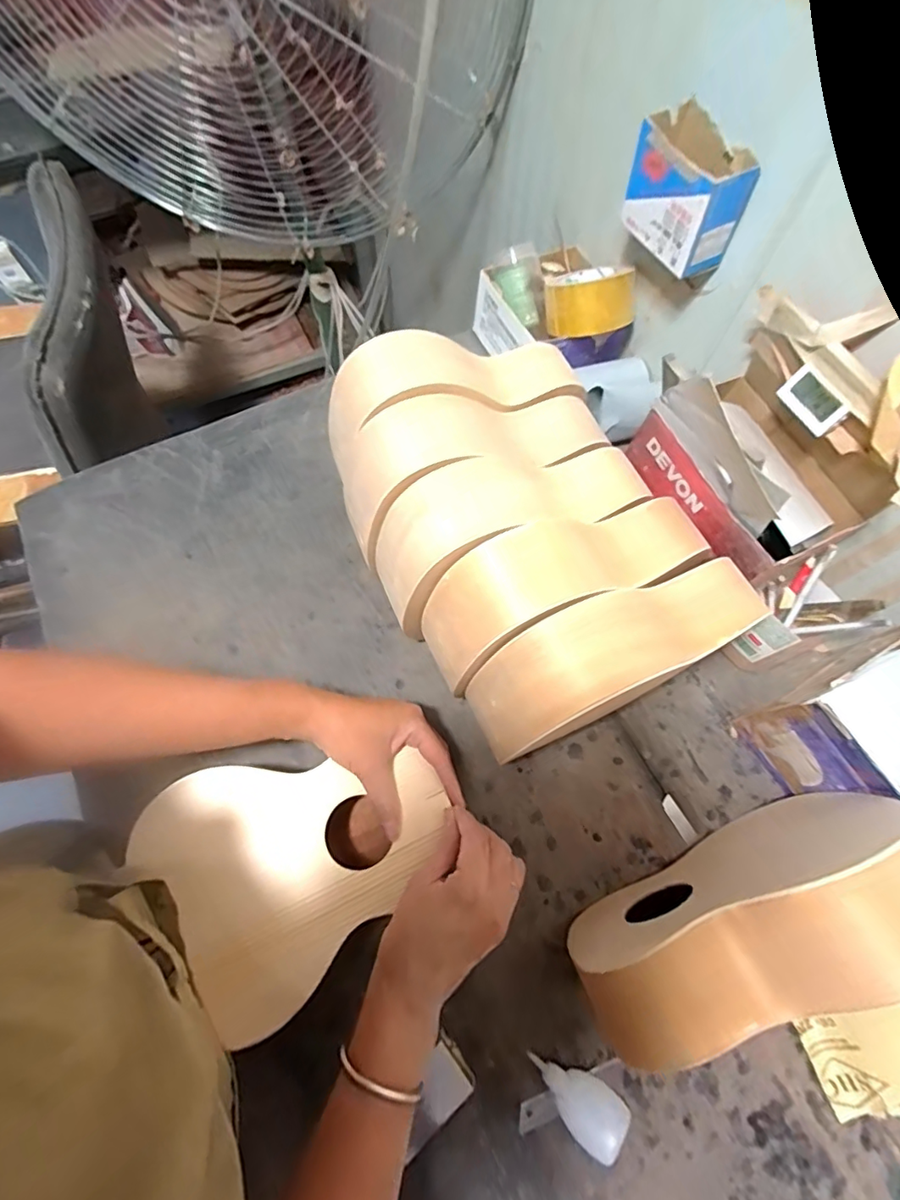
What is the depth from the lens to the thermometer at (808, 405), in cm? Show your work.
Opposite edges: (789, 378), (836, 427)
Real span across the view ≈ 5.9 cm
Span in the image = √((836 − 789)² + (427 − 378)²) = 68 px
Focal length ≈ 520 px
Depth = focal length × real span / span in the image = 520 × 5.9 / 68 = 45.1 cm
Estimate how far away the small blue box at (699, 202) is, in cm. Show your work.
Opposite edges: (639, 128), (740, 222)
Real span across the view ≈ 13.3 cm
Span in the image = √((740 − 639)² + (222 − 128)²) = 138 px
Depth = focal length × real span / span in the image = 520 × 13.3 / 138 = 50.1 cm
